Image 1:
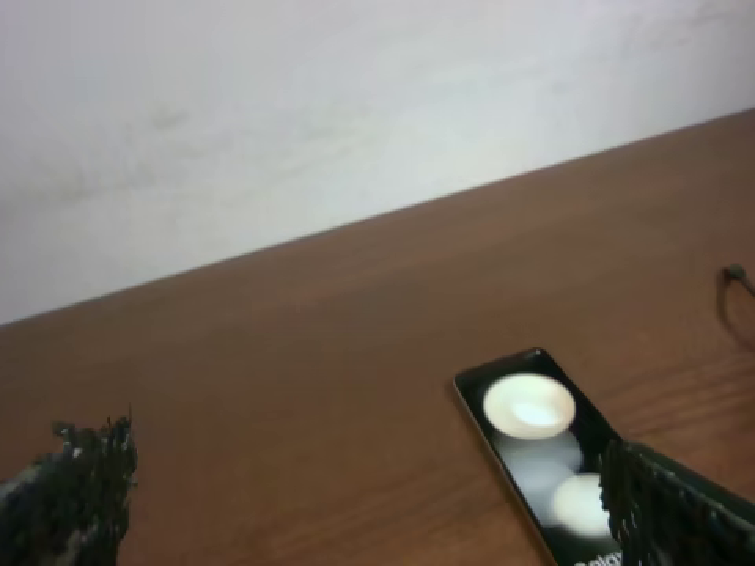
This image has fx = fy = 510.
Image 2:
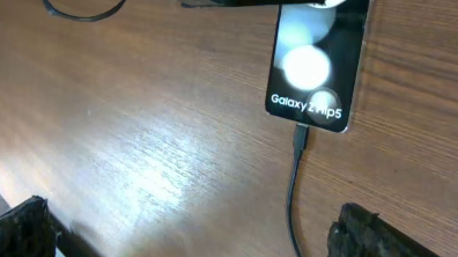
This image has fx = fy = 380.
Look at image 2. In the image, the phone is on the right.
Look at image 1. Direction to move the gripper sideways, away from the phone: left.
